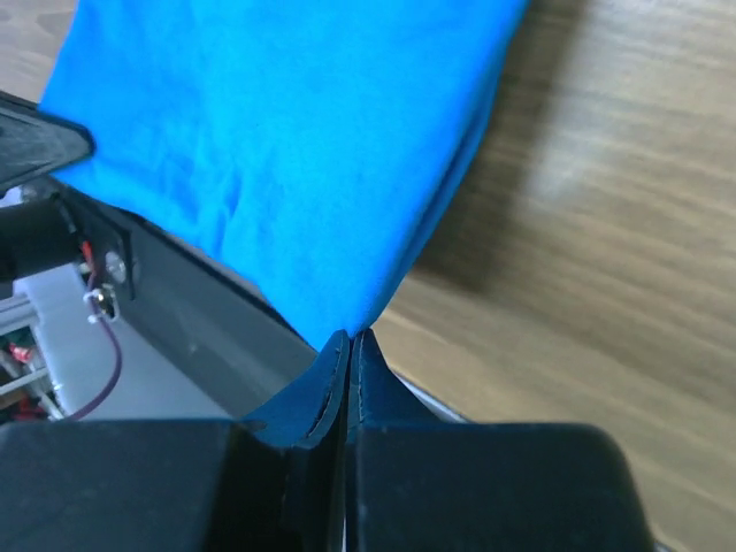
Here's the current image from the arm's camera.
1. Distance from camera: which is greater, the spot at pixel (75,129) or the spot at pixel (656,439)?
the spot at pixel (75,129)
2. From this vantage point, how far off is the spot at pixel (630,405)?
approximately 15.4 centimetres
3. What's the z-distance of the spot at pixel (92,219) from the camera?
approximately 37.8 centimetres
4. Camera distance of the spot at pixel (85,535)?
approximately 2.9 centimetres
